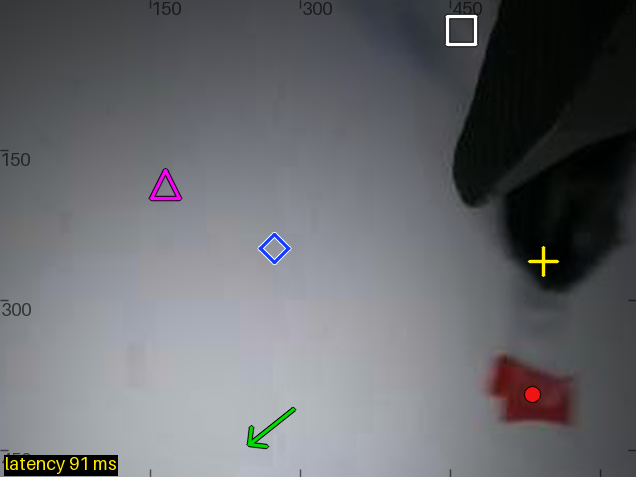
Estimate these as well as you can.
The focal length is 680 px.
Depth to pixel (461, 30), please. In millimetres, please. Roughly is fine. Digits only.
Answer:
377
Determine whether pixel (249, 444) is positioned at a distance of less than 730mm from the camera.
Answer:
yes
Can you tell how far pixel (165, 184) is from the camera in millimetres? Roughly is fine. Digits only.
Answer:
409
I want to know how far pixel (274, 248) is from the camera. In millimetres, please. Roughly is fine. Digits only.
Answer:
425
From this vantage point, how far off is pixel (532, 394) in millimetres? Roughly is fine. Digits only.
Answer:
465
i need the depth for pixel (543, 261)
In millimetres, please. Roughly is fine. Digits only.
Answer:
426
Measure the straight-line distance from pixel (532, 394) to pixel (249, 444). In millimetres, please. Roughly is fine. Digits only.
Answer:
188
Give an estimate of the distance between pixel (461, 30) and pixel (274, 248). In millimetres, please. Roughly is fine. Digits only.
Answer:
147
